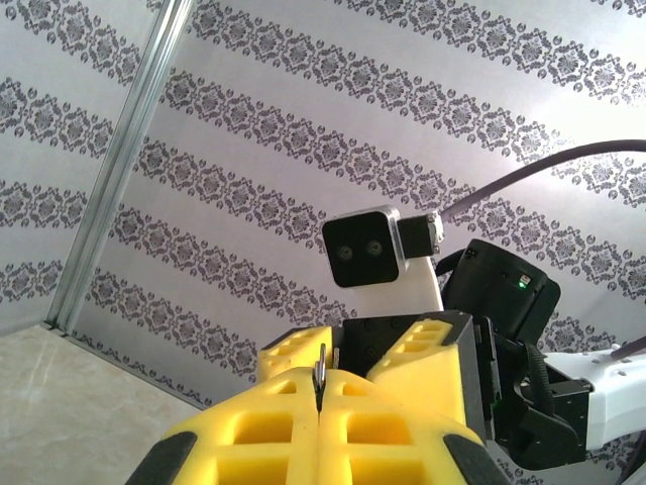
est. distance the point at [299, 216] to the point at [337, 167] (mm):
108
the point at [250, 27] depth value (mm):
698
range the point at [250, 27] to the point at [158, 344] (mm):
600
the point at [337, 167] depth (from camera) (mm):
686
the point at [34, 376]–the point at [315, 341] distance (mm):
555
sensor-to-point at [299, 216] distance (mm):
699
